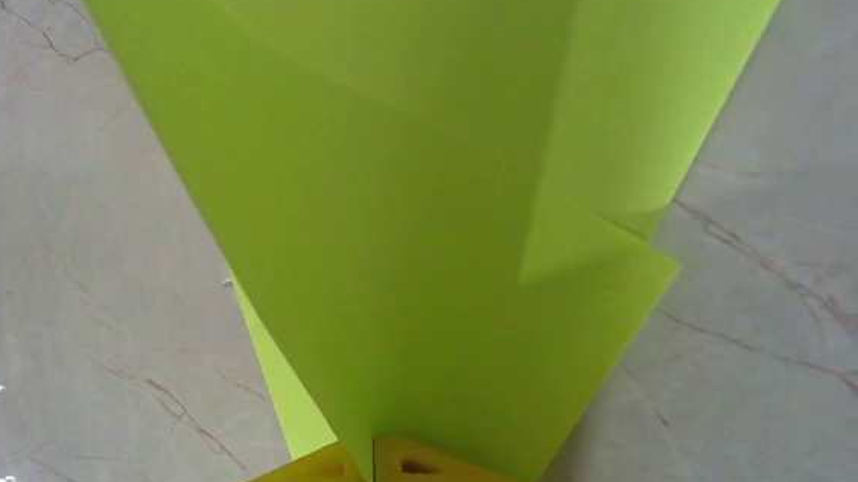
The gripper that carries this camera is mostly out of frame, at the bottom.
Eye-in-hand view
TCP to the paper at (365, 63) along tool axis (cm): 1.8
wrist-cam vertical offset from the gripper axis to the paper at (365, 63) (cm): 5.9 up
